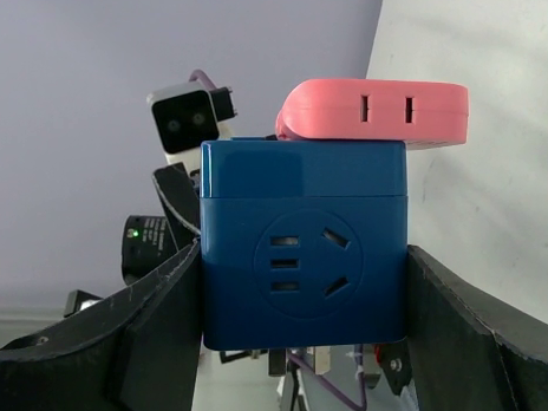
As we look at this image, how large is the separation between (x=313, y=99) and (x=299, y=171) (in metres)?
0.019

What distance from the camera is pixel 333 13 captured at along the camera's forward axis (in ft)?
2.178

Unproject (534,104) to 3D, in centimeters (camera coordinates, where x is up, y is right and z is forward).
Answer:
(7.4, 19.0, 32.3)

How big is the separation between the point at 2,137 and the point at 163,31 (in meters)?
0.282

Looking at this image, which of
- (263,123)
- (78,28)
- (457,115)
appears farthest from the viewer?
(263,123)

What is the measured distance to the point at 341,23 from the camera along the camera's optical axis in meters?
0.670

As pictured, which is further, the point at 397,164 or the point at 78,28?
the point at 78,28

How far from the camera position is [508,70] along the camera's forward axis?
354 mm

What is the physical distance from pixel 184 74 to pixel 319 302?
610 mm

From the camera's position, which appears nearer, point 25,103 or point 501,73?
point 501,73

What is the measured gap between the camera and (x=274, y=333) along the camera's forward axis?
0.428ft

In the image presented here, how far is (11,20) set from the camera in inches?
24.80

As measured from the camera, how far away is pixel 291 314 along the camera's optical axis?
0.130 meters

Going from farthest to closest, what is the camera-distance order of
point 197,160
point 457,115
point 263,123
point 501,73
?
point 263,123, point 501,73, point 197,160, point 457,115

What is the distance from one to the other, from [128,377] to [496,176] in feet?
1.147

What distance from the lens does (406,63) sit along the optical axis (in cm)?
54.9

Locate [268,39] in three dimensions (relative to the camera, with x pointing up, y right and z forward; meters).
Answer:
(0.241, -0.007, 0.672)

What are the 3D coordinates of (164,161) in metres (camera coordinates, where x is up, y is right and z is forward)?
(0.069, -0.169, 0.738)

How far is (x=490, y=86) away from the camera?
0.377 metres

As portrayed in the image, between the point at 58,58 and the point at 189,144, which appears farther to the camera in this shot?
the point at 58,58

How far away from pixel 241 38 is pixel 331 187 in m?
0.594

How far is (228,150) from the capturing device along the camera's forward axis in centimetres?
12.5

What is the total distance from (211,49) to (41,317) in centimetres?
54.7
